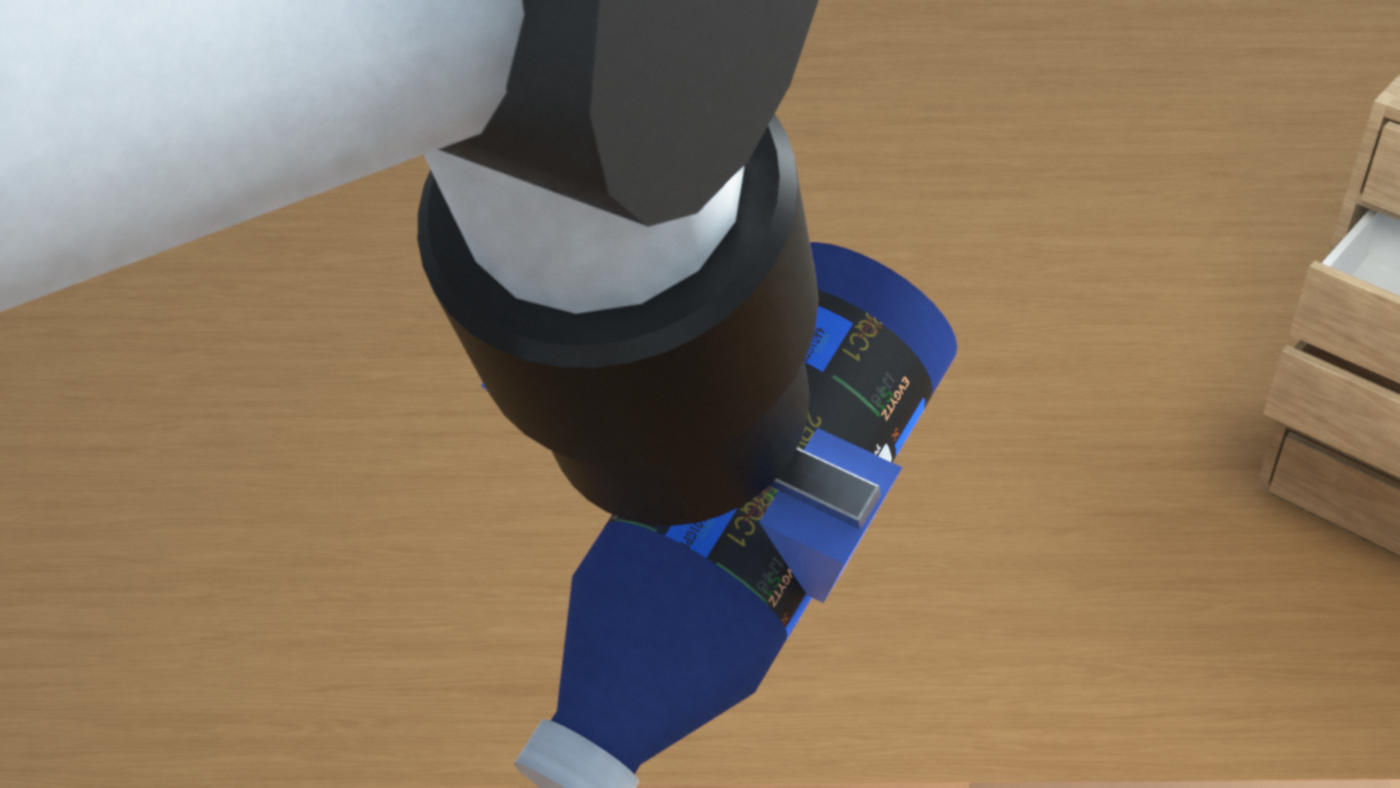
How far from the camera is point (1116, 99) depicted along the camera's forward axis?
8.812 ft

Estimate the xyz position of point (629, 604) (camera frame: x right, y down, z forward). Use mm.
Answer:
(-18, 53, 443)

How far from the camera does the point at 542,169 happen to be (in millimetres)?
254

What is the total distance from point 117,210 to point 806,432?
289 mm

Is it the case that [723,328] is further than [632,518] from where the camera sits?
No

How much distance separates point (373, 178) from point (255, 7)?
7.858ft

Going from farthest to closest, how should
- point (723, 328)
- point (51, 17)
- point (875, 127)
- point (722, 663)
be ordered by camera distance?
point (875, 127), point (722, 663), point (723, 328), point (51, 17)

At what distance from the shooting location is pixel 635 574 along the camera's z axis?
44.5 cm

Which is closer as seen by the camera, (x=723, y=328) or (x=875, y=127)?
(x=723, y=328)

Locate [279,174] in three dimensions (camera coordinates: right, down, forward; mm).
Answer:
(-50, -26, 209)

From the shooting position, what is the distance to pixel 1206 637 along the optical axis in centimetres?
190.8

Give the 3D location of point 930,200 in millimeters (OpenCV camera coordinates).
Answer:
(329, -276, 2495)

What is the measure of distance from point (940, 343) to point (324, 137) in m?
0.29

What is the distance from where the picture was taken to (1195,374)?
2.22 metres

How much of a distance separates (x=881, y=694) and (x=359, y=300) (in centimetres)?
91.9

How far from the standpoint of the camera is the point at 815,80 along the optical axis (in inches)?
107.31

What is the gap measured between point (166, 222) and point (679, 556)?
0.855 ft

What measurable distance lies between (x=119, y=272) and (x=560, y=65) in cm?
227.7

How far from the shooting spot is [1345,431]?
1785mm

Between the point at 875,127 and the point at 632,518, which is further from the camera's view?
the point at 875,127

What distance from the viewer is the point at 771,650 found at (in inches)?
17.98

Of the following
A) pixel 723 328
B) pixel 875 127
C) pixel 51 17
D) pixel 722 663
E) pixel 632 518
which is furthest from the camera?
pixel 875 127

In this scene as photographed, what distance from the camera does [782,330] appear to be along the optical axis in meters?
0.34
